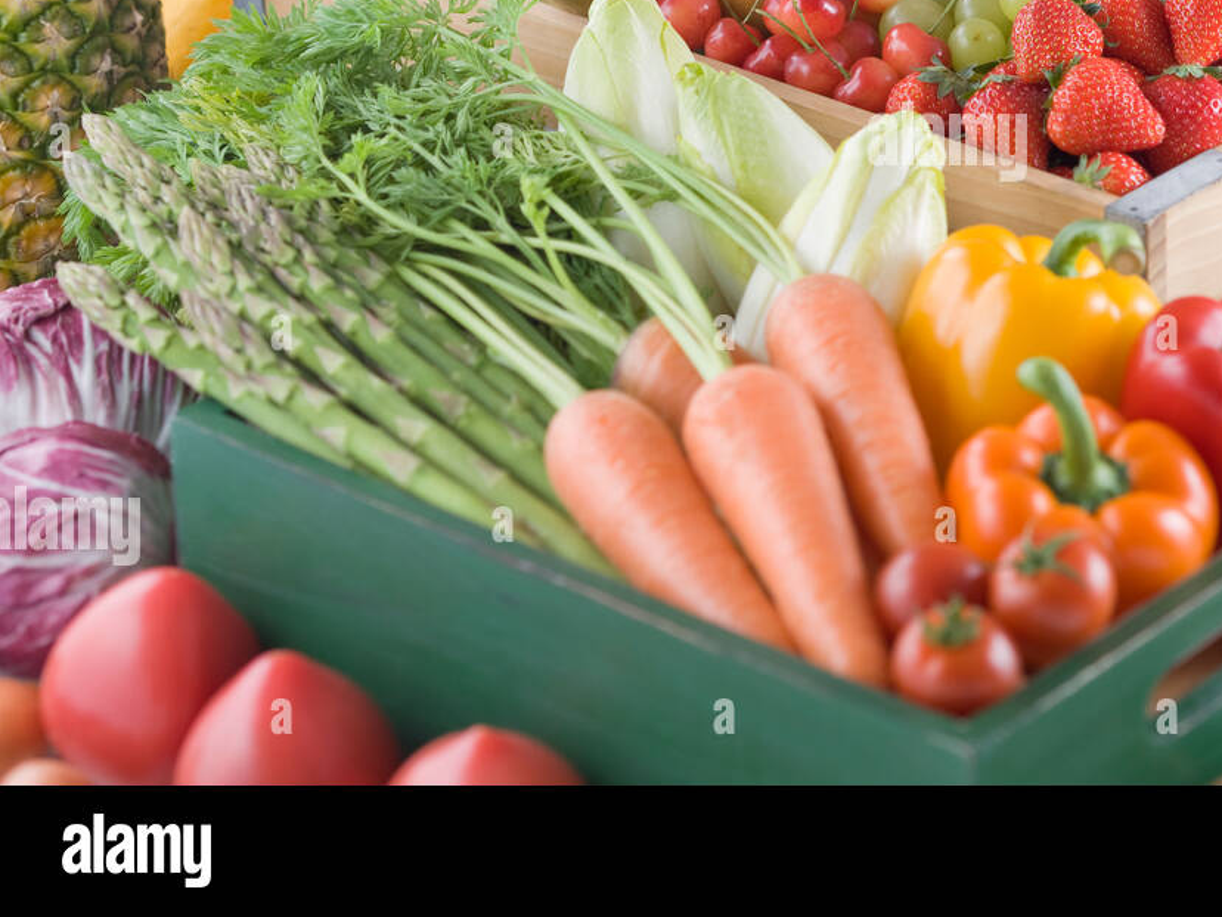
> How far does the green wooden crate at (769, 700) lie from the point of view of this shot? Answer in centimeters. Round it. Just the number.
81
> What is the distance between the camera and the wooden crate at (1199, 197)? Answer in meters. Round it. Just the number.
0.97
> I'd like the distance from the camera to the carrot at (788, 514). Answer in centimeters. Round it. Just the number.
85
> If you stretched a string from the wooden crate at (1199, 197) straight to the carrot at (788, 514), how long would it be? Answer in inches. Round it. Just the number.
8
